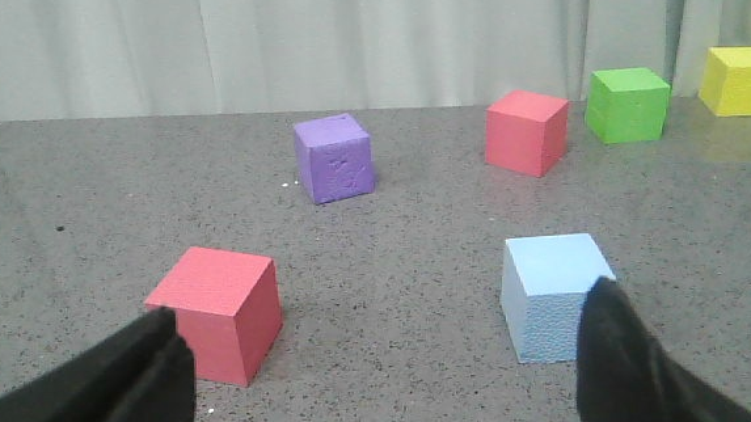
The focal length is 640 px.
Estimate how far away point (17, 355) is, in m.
0.447
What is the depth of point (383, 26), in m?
0.737
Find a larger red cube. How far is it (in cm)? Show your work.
Location: (526, 121)
Endpoints: (523, 172), (529, 91)
Size in pixels = sqrt((529 - 523)**2 + (172 - 91)**2) = 81 px
True size ~ 8.2 cm
Depth = focal length * true size / size in pixels = 640 * 8.2 / 81 = 64.8 cm
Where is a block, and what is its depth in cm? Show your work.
Location: (220, 291)
Endpoints: (145, 304), (281, 325)
Size in pixels = sqrt((281 - 145)**2 + (325 - 304)**2) = 138 px
True size ~ 9.5 cm
Depth = focal length * true size / size in pixels = 640 * 9.5 / 138 = 44.1 cm
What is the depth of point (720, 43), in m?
0.751
